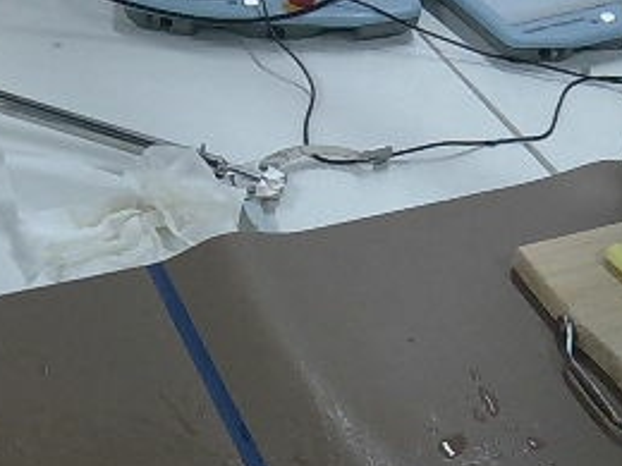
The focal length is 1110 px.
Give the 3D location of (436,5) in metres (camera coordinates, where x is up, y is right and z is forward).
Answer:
(0.244, 0.136, 1.212)

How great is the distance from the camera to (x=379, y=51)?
113.3cm

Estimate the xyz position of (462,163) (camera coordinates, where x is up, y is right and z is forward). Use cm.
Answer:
(6.2, 13.5, 98.9)

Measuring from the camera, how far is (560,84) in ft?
3.631

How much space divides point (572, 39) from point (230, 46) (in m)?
0.344

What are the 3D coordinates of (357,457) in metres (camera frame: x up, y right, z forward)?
(-0.119, 0.025, 0.581)

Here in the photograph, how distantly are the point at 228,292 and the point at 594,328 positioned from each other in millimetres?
220

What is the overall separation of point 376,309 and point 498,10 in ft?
1.925

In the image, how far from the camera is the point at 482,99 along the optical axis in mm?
1073

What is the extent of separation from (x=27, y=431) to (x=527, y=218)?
0.357 meters

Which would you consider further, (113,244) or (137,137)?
(137,137)

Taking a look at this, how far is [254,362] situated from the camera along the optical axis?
0.630 meters

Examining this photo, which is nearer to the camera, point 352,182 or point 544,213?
point 544,213

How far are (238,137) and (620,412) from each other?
0.486 meters

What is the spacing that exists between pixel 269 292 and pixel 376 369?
8.8cm

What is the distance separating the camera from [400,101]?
106.3 centimetres

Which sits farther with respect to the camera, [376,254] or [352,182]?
[352,182]

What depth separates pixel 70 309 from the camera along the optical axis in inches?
25.85

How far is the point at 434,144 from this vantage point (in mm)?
1009

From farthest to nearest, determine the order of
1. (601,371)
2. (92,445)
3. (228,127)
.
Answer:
1. (228,127)
2. (601,371)
3. (92,445)

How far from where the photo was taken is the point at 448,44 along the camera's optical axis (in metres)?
1.151

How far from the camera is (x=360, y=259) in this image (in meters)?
0.708

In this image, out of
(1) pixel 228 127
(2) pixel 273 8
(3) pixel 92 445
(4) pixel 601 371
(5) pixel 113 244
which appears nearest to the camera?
(3) pixel 92 445
